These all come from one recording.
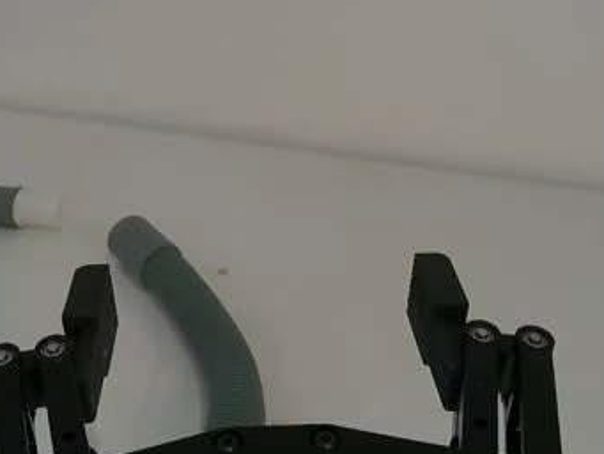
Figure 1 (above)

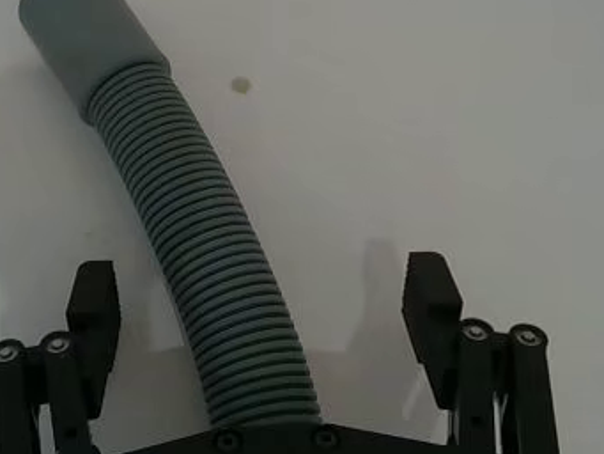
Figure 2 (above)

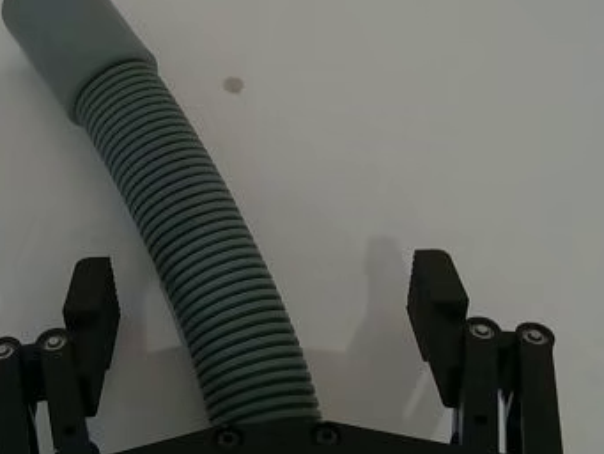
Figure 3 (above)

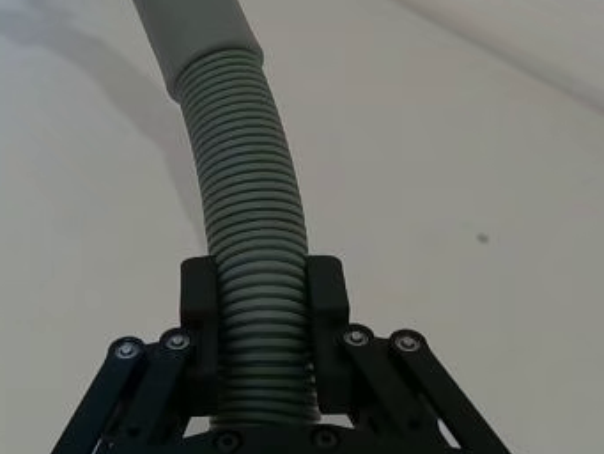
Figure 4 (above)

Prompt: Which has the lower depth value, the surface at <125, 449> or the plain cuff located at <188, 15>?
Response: The surface at <125, 449>

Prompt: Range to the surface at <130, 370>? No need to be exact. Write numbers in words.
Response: Fourteen centimetres

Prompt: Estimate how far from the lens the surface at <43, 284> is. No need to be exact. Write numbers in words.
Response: Twenty-nine centimetres

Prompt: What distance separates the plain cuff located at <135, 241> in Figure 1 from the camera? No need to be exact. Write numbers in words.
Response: Thirty-six centimetres

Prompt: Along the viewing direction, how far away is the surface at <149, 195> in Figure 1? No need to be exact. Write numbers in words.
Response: Forty-five centimetres

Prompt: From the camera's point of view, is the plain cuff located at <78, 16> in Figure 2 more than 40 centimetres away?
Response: No

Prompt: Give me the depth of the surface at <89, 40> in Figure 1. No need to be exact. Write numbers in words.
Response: Forty-nine centimetres

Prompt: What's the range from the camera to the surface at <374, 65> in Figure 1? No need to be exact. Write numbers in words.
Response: Forty-six centimetres

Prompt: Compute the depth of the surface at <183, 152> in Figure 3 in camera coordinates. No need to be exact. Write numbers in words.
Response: Sixteen centimetres

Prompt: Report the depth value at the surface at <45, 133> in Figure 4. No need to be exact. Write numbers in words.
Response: Thirty-five centimetres

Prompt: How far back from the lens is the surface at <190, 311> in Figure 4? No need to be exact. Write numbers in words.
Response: Fifteen centimetres

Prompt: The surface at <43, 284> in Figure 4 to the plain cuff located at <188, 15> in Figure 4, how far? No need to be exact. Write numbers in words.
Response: Fifteen centimetres

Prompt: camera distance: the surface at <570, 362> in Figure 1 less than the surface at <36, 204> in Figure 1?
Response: Yes

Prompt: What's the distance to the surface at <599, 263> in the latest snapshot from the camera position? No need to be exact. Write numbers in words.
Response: Thirty-four centimetres

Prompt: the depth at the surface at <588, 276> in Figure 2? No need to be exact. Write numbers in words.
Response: Nineteen centimetres

